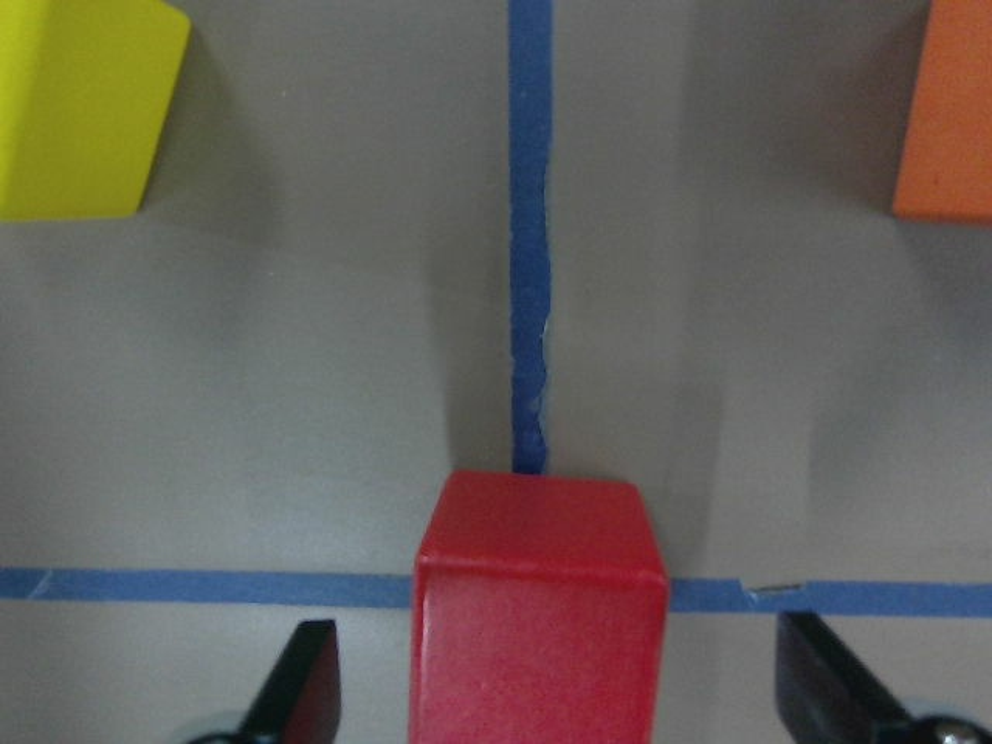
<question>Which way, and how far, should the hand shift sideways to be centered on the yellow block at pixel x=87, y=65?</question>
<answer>Left by 89 millimetres</answer>
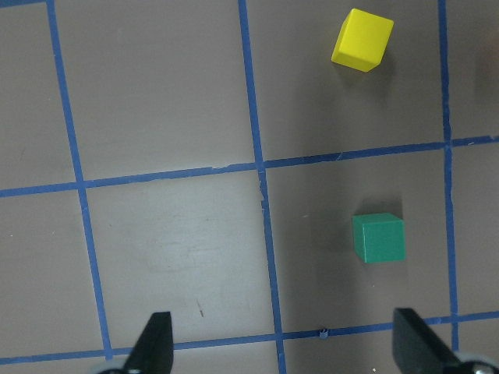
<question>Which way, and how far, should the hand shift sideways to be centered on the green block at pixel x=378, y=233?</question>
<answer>Right by 134 millimetres</answer>
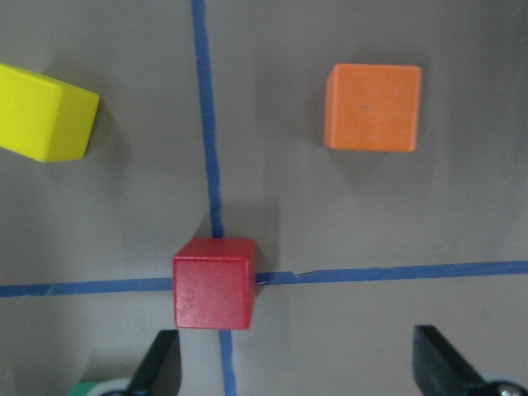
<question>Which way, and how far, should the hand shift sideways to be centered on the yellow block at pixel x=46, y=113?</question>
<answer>Left by 146 millimetres</answer>
